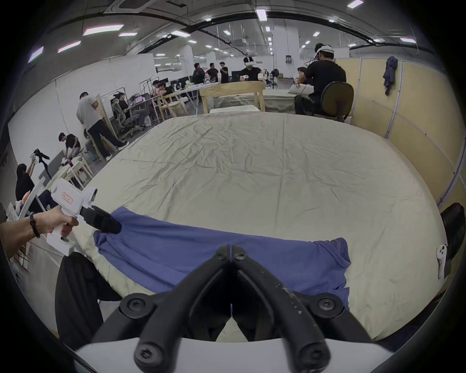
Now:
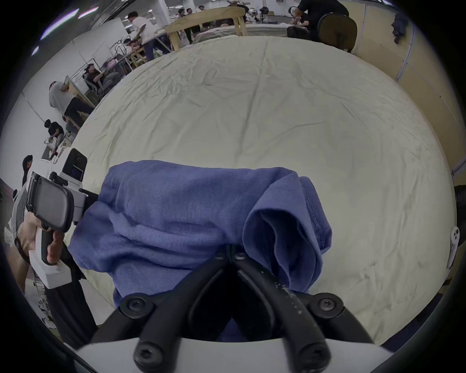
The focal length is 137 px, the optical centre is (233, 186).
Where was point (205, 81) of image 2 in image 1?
[246, 169]
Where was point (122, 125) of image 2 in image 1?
[176, 184]
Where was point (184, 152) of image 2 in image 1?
[242, 223]
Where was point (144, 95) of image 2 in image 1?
[192, 161]
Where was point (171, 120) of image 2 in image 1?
[228, 198]
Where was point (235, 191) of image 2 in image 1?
[281, 247]
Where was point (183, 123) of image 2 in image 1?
[238, 202]
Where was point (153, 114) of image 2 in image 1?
[209, 186]
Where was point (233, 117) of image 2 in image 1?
[270, 204]
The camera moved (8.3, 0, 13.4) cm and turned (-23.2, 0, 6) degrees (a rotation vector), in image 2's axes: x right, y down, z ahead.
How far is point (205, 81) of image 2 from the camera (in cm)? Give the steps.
Match in image 1: (246, 169)
Lens distortion: too large to triangulate
Estimated depth: about 22.9 cm
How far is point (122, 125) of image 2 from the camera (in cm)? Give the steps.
Match in image 1: (176, 184)
Lens distortion: too large to triangulate
Estimated depth: about 23.8 cm
